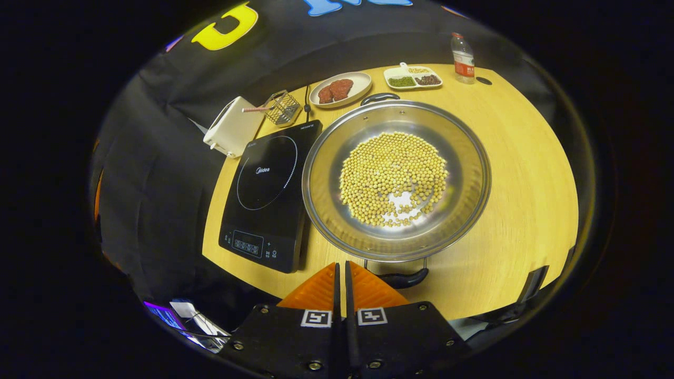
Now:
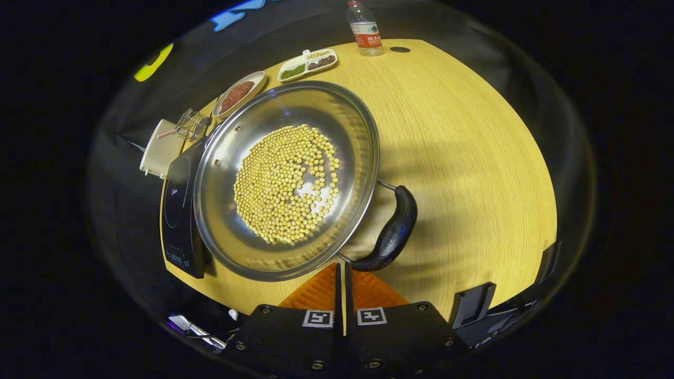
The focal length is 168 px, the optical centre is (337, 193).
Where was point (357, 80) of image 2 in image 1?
[463, 106]
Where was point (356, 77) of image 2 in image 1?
[461, 103]
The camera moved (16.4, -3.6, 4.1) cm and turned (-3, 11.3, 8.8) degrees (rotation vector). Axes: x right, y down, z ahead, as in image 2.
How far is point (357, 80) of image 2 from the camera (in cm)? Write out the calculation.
Match in image 1: (463, 106)
Lens distortion: too large to triangulate
Depth by eye ≈ 26.2 cm
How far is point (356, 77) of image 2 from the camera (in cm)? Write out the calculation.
Match in image 1: (461, 103)
Lens distortion: too large to triangulate
Depth by eye ≈ 26.5 cm
